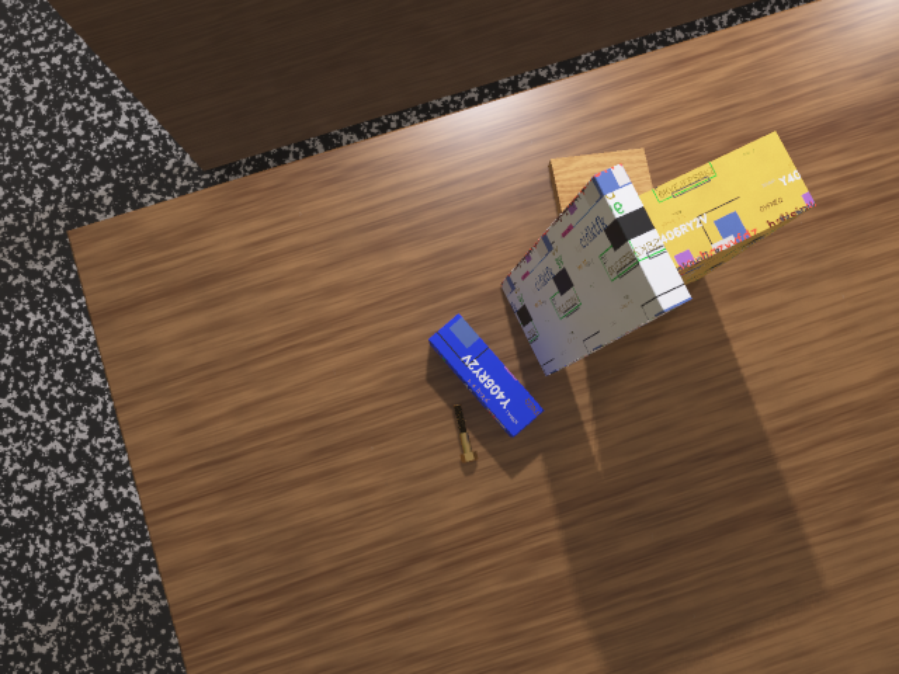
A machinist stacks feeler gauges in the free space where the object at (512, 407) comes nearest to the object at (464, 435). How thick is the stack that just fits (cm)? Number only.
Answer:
1.3
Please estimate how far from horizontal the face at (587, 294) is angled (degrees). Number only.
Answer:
80
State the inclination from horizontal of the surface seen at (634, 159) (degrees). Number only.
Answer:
13
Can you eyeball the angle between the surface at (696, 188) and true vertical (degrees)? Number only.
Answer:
90
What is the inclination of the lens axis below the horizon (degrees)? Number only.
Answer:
83
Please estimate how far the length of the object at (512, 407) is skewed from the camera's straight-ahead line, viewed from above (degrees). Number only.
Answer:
41
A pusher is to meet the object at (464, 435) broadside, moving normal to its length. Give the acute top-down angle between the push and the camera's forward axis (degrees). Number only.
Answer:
77
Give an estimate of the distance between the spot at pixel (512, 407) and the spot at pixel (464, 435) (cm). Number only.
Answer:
5.1
